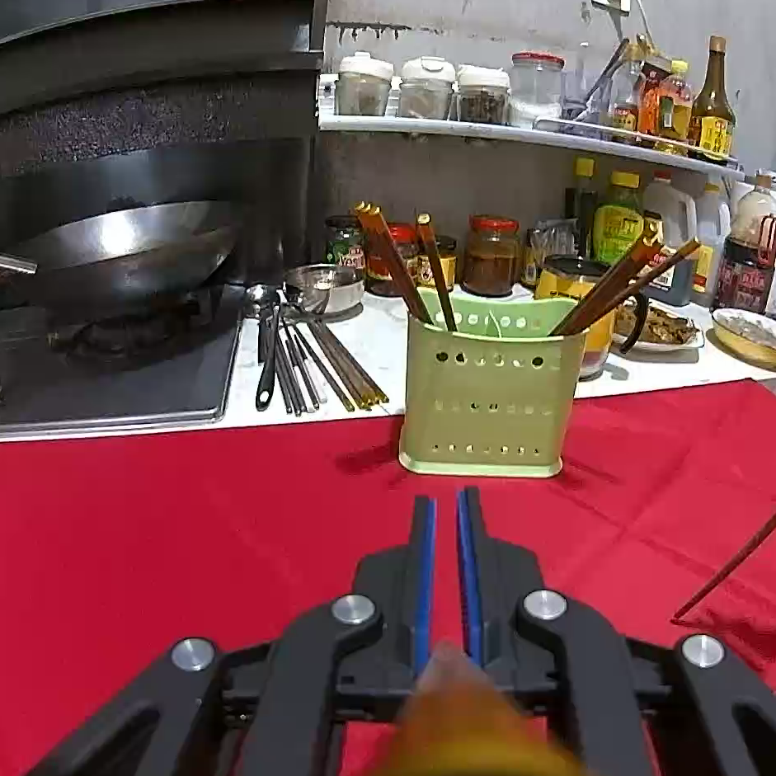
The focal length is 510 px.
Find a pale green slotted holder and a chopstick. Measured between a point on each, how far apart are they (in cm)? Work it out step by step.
Pale green slotted holder: at (489, 392), depth ≈ 38.9 cm
Chopstick: at (369, 217), depth ≈ 28.7 cm
Offset in the image plane ≈ 13.1 cm
Depth offset = 38.9 − 28.7 = 10.2 cm
Distance = √(offset in the image plane² + depth offset²) = √(13.1² + 10.2²) = 16.6 cm
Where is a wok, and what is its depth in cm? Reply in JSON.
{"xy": [104, 265], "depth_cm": 42.0}
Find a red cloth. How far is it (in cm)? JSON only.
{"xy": [49, 566], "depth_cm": 27.0}
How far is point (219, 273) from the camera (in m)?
0.79
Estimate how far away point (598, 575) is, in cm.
32.9
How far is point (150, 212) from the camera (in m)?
0.67
